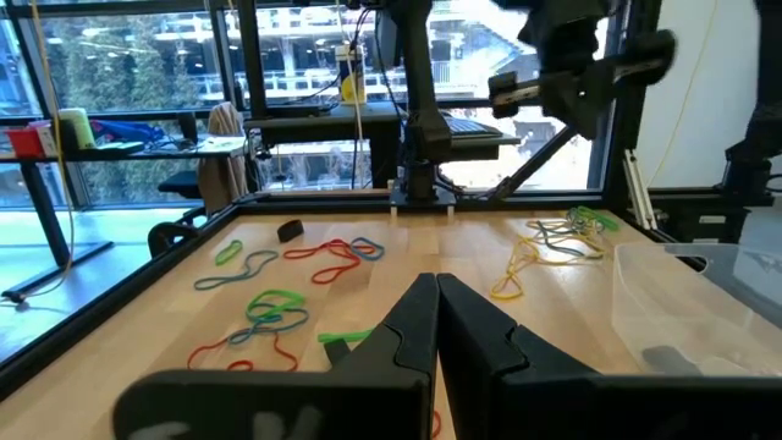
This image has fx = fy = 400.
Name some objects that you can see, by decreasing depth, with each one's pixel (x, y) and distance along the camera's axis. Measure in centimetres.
small black object: [187, 122]; 216.8 cm
red box: [25, 142]; 168.1 cm
small black object: [293, 229]; 66.1 cm
red rope: [339, 247]; 60.8 cm
yellow rope: [526, 253]; 57.0 cm
blue rope: [208, 284]; 50.7 cm
clear plastic bin: [678, 309]; 42.3 cm
blue rope: [260, 326]; 41.6 cm
small black object: [337, 350]; 36.3 cm

